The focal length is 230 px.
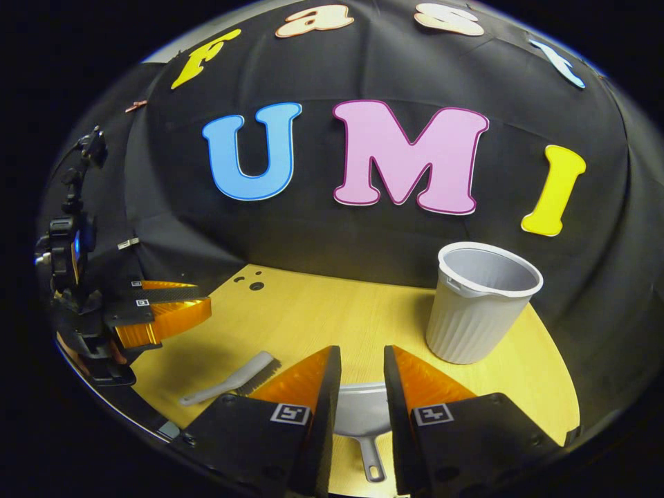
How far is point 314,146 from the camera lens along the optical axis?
462mm

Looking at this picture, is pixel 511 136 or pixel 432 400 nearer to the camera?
pixel 432 400

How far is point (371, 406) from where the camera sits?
0.294m

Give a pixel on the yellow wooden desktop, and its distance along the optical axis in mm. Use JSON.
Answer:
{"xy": [345, 318], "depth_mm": 548}

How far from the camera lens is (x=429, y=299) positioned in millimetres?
591

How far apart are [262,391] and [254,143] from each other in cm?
58.4

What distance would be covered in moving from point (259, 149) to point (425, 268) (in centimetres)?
58.2

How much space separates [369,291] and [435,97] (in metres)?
0.615

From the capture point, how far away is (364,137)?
1.349 ft

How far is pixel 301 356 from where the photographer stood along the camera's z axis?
16.90 inches

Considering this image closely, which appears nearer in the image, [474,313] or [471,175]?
[474,313]

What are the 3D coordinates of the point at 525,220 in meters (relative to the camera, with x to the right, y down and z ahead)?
(0.463, -0.083, 0.380)

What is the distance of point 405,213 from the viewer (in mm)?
496

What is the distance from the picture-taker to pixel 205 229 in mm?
723

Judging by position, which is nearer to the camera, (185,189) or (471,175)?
(471,175)

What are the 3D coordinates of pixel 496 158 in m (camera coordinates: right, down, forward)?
(0.341, -0.227, 0.335)

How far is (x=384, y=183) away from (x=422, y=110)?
0.690 feet

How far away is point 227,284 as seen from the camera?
2.413 ft
